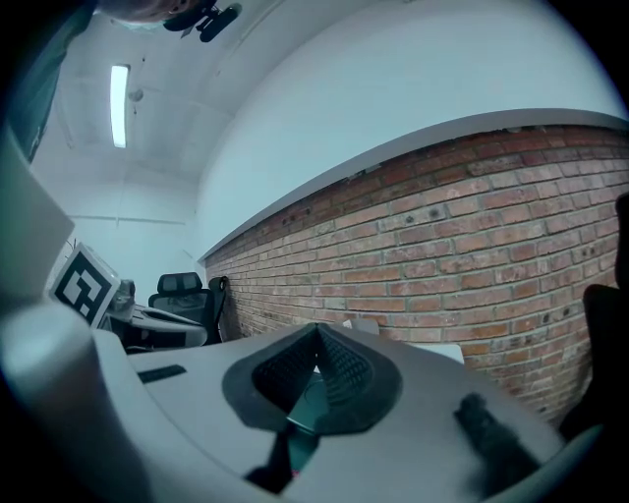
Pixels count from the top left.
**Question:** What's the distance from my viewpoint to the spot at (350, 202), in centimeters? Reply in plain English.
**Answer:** The camera sees the spot at (350, 202) at a depth of 60.9 cm.

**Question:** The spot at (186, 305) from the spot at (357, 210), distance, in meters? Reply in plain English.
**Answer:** In the real scene, the spot at (186, 305) and the spot at (357, 210) are separated by 1.437 m, point to point.

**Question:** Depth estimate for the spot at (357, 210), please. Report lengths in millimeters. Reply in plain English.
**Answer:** From where the picture was taken, the spot at (357, 210) is about 590 mm away.

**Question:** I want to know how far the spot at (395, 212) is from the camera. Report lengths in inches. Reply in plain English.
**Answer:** The distance from the camera to the spot at (395, 212) is 19.5 in.

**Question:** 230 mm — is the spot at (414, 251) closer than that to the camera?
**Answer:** No

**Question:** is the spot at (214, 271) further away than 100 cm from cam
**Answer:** Yes

